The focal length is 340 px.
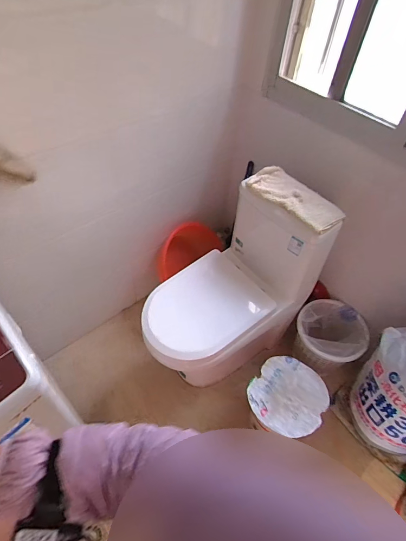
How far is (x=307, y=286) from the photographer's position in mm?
1236

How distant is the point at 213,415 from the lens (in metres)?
1.368

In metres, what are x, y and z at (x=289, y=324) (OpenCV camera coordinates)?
(0.361, 0.225, 1.409)

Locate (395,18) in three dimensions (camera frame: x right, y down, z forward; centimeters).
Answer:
(53.2, -69.3, 95.8)

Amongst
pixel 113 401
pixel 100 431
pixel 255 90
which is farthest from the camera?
pixel 113 401

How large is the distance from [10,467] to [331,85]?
4.024 ft

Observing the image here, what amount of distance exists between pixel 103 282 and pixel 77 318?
7.78 inches

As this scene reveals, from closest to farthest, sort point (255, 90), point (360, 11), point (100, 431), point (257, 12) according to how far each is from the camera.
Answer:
point (100, 431) → point (360, 11) → point (257, 12) → point (255, 90)

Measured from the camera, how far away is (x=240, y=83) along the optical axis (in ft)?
4.225

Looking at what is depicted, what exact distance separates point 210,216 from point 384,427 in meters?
1.158

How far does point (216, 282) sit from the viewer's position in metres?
1.254

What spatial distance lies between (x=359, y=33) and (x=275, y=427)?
120.8cm

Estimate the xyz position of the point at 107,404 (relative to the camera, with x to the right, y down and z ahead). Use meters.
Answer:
(-0.397, 0.561, 1.402)

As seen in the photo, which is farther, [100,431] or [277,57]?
[277,57]

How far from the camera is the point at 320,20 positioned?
42.91 inches

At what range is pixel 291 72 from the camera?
1222 millimetres

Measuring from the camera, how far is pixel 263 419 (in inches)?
44.98

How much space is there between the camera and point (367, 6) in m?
0.908

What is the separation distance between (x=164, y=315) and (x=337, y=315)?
0.737 m

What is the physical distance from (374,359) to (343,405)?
1.321ft

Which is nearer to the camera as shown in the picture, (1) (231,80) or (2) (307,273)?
(2) (307,273)

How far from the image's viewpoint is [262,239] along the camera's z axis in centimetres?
121.8
